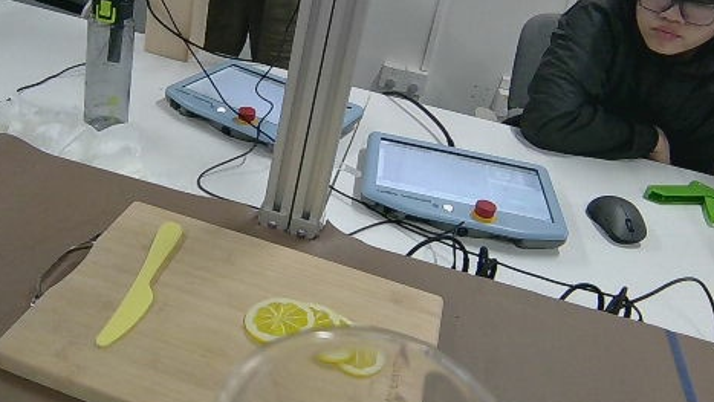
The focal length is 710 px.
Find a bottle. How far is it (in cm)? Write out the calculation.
Position in the image: (110, 9)
Endpoints: (86, 54), (132, 56)
Size in the image = √((132 - 86)² + (56 - 54)²) = 46 px
Actual size ≈ 6.7 cm
Distance = focal length × actual size / size in the image = 710 × 6.7 / 46 = 103.4 cm
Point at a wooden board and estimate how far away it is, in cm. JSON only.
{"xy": [158, 376], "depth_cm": 54.0}
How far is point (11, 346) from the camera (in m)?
0.543
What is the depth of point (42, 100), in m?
1.174
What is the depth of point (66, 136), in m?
0.973
